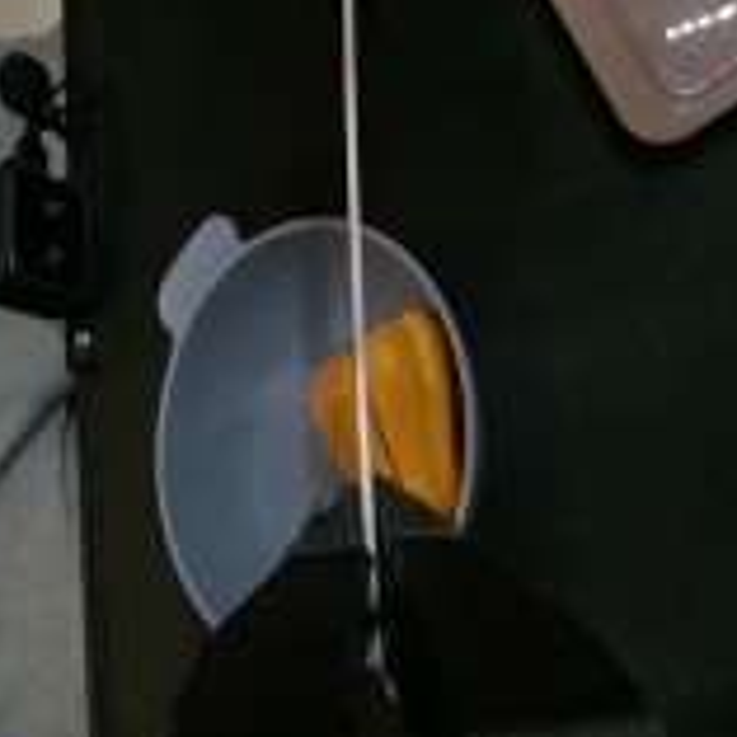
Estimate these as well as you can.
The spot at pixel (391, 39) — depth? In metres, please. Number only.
0.333
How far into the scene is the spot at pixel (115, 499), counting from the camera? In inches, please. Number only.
13.5
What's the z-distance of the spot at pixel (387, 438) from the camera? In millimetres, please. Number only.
255
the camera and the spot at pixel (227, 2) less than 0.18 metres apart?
No
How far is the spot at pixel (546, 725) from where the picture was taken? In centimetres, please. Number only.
7.4
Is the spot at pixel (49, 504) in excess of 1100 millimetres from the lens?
No
